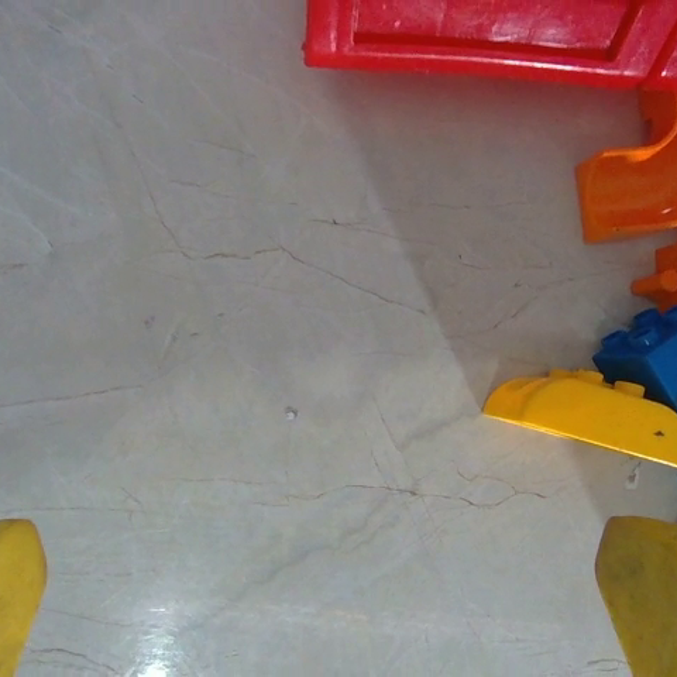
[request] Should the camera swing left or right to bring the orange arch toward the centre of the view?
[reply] right
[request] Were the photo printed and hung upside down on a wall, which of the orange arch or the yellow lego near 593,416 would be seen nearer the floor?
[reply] the orange arch
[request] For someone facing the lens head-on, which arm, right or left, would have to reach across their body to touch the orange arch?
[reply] right
